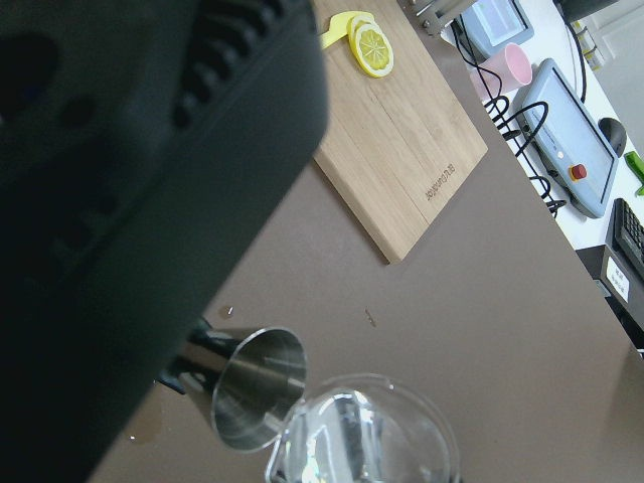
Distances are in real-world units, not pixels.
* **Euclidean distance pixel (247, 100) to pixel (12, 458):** 7 centimetres.
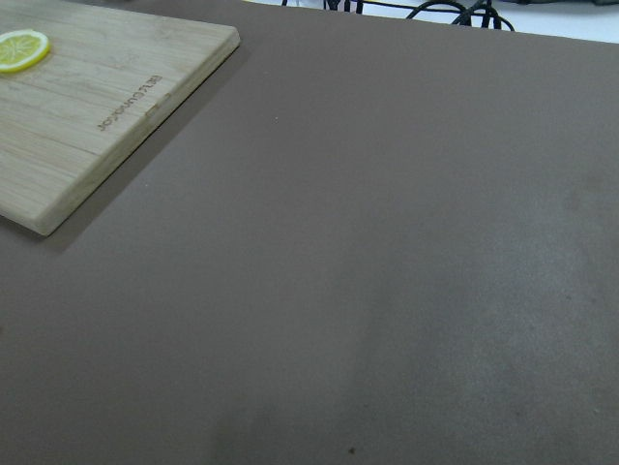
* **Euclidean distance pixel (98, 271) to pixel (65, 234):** 5 centimetres.
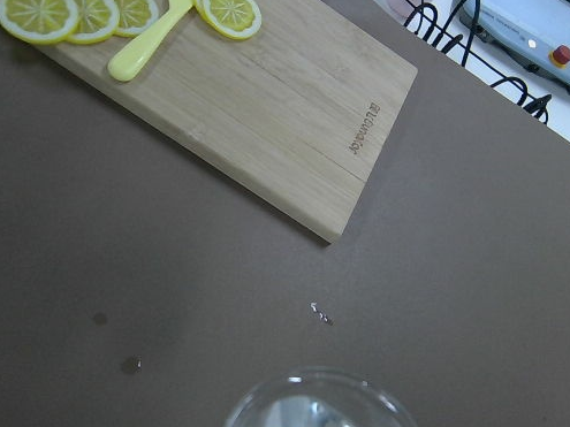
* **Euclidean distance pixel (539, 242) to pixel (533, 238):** 1 centimetre.
